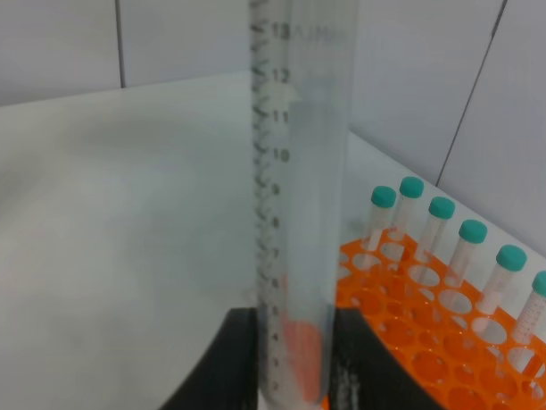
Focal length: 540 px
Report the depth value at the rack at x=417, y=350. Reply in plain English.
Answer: I'd say 432 mm.
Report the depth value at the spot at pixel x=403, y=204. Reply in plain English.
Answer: I'd say 513 mm.
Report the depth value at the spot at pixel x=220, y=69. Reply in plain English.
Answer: I'd say 962 mm.
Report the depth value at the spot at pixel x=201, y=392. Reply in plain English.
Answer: I'd say 87 mm.
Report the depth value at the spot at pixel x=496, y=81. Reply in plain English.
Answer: I'd say 651 mm.
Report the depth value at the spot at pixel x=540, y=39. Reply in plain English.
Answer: I'd say 595 mm.
